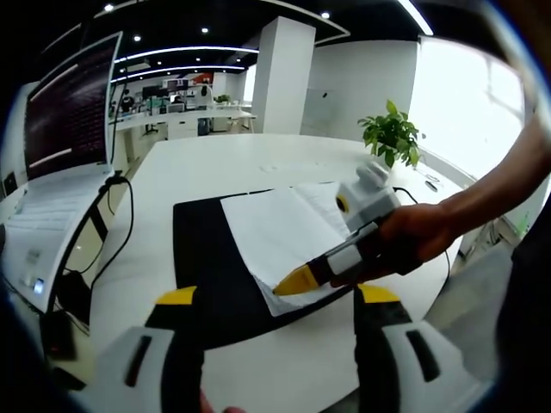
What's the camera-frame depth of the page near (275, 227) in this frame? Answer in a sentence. That's 0.345 metres.
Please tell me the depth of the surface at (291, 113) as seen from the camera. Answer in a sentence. It's 2.783 metres away.
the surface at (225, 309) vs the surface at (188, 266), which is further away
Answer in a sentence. The surface at (188, 266) is the farther one.
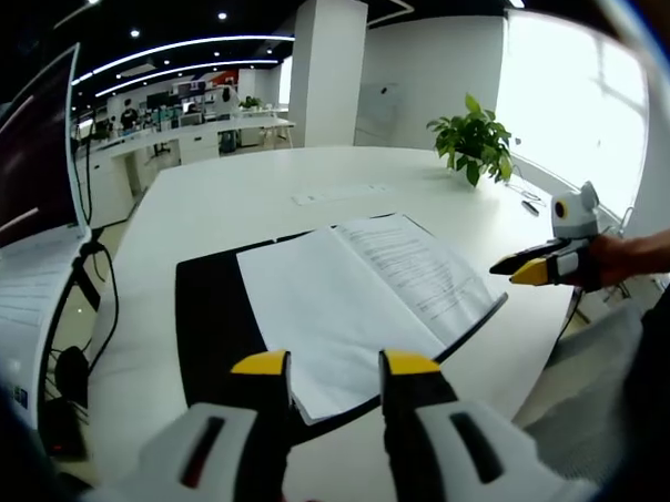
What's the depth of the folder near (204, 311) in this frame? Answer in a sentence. That's 0.270 metres.
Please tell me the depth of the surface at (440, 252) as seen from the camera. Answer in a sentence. It's 0.412 metres away.
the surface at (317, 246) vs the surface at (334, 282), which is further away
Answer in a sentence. The surface at (317, 246) is the farther one.
